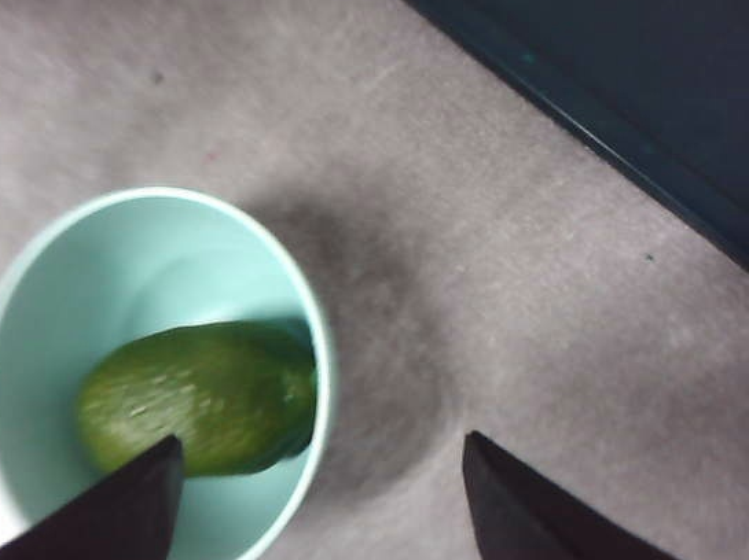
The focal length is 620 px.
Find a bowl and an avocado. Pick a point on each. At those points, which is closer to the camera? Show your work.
Bowl: pixel (50, 282), depth: about 20.4 cm
Avocado: pixel (201, 397), depth: about 18.2 cm
Compare the depths: 18.2 < 20.4
Closer to the camera: avocado
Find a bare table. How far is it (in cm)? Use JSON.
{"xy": [447, 225], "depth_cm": 21.4}
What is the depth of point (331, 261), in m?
0.226
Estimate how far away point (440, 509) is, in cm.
20.7
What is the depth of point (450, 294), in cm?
21.1
